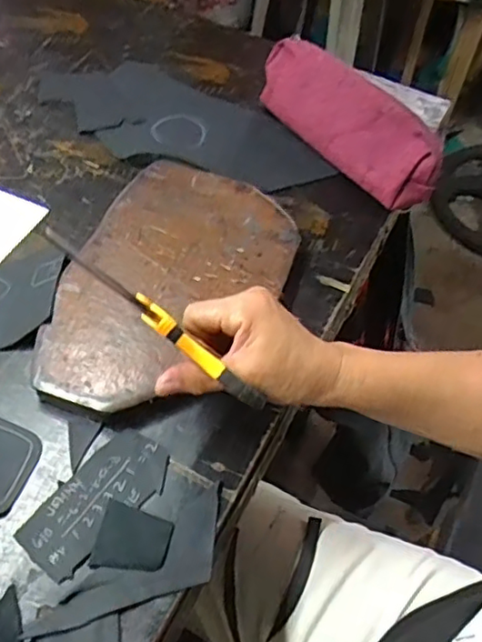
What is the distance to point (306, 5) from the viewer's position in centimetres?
219.7

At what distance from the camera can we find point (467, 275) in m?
1.530

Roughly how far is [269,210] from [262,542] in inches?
11.49

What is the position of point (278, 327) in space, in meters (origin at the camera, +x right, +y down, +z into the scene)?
(0.025, 0.005, 0.415)

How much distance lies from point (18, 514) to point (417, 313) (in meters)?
1.226

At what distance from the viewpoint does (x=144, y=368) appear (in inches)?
18.35

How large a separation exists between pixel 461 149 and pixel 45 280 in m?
1.510

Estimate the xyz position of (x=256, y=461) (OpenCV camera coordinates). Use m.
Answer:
(0.012, 0.103, 0.450)

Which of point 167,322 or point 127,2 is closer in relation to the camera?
point 167,322

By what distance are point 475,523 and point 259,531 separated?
0.304m

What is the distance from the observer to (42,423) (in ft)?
1.494

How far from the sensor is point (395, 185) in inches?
23.36

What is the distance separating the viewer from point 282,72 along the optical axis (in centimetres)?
65.9

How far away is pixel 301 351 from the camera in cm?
41.6

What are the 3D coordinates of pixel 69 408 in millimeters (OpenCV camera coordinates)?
(-127, 65, 458)

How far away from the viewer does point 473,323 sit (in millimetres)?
1482

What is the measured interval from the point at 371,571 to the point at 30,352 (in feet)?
1.074

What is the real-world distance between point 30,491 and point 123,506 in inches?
2.59

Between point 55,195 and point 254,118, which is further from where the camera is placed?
point 254,118

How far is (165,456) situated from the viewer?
1.453ft

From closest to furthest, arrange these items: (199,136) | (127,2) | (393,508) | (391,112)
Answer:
(391,112) < (199,136) < (127,2) < (393,508)

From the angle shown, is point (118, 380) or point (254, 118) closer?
point (118, 380)

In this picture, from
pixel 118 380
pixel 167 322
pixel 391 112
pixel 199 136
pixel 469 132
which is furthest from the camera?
pixel 469 132
